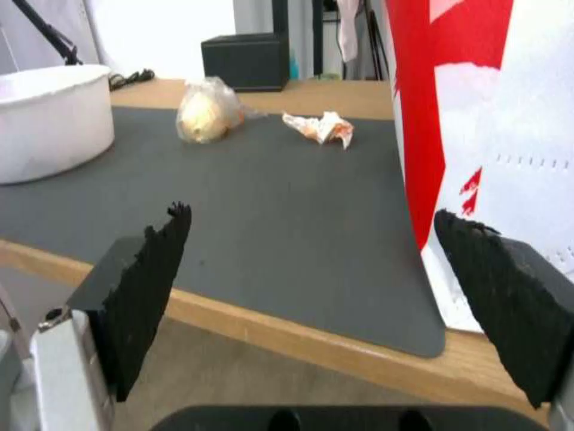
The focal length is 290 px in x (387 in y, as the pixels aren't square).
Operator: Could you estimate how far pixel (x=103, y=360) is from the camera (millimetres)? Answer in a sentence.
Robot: The range from the camera to pixel (x=103, y=360) is 74 millimetres.
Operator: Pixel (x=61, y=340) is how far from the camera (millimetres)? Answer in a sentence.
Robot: The estimated depth of pixel (x=61, y=340) from the camera is 65 millimetres.
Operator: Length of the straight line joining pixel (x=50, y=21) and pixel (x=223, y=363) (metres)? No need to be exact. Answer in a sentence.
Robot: Measured in 3D, the distance from pixel (x=50, y=21) to pixel (x=223, y=363) is 1.07 metres.
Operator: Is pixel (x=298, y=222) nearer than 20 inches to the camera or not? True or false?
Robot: true
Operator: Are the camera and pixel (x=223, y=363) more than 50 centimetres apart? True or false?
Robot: true
